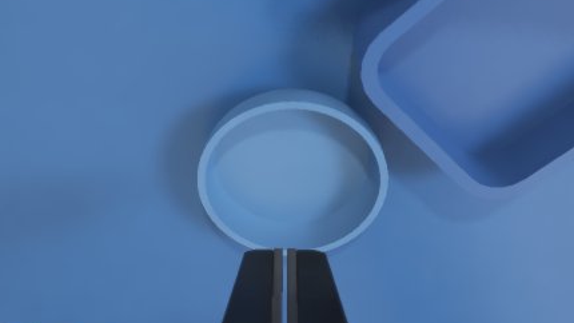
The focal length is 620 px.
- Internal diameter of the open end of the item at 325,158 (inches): 2
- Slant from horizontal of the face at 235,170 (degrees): 0
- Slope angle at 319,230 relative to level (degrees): 78
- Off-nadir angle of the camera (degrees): 35
